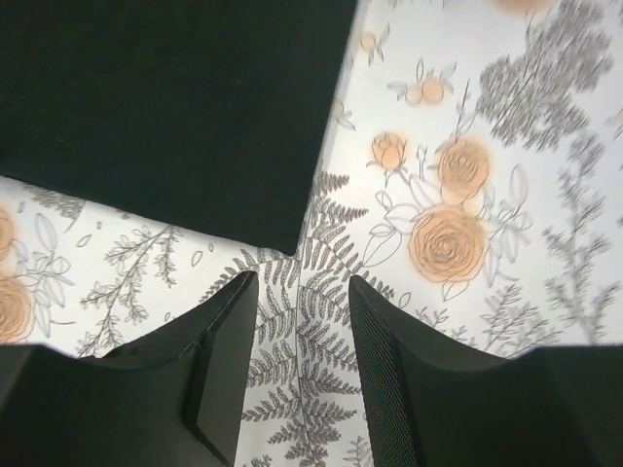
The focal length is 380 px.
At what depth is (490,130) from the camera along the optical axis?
196 millimetres

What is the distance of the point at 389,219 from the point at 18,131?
0.19 m

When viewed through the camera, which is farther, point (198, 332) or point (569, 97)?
point (569, 97)

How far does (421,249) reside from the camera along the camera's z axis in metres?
0.20

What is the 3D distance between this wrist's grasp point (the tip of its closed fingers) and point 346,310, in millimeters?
56

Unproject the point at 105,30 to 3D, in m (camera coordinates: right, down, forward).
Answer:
(-0.099, -0.103, 0.189)

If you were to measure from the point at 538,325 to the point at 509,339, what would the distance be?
1.7cm

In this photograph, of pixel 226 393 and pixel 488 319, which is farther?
pixel 488 319

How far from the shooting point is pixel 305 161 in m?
0.19

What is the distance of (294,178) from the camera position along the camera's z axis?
19.4cm

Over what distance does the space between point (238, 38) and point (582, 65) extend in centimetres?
17.9

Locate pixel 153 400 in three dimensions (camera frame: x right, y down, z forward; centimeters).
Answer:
(-2.0, 2.2, 5.1)

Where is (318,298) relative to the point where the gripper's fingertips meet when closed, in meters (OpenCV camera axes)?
(0.009, 0.013, 0.047)

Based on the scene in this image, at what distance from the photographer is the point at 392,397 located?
7.3cm

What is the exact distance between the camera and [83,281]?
0.20 metres

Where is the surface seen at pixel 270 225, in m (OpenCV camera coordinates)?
(-0.017, -0.006, 0.194)

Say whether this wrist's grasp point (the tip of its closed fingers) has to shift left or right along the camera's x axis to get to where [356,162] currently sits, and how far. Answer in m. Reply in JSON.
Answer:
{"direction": "right", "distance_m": 0.029}

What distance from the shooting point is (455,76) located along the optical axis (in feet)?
0.65

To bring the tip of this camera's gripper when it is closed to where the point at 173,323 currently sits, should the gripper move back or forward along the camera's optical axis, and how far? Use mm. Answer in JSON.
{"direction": "back", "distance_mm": 56}

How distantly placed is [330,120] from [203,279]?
10.5cm

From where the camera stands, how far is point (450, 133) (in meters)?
0.20

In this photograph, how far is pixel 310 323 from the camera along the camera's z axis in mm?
196

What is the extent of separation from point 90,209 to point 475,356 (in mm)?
193

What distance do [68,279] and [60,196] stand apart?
0.143 ft

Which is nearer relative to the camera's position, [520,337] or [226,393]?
[226,393]
